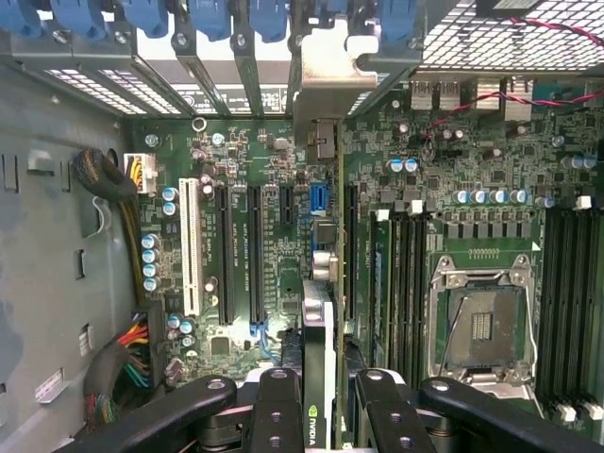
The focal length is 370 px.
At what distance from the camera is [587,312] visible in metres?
0.263

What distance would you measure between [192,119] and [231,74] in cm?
9.1

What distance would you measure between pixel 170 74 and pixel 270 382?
126mm

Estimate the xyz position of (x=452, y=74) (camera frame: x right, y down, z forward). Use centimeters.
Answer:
(8.7, -9.0, 21.1)

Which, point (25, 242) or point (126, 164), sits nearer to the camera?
point (25, 242)

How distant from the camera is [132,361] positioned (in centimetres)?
20.7

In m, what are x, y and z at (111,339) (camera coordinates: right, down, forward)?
(-0.103, 0.059, 0.201)

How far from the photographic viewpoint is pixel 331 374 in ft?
0.421

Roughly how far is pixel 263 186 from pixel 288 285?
0.068 metres

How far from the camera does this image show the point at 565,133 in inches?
9.94

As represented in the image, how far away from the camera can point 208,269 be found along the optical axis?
243 millimetres

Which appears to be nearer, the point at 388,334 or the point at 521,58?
the point at 521,58

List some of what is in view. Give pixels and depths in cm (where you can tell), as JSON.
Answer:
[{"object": "motherboard", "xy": [236, 159], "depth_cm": 23.9}, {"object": "gpu", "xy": [316, 325]}]

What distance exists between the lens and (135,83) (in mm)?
160

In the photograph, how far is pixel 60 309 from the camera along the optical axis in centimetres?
16.5

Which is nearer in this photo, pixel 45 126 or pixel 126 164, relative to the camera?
pixel 45 126

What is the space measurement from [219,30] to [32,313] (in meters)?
0.130

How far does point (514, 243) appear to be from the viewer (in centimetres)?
25.7
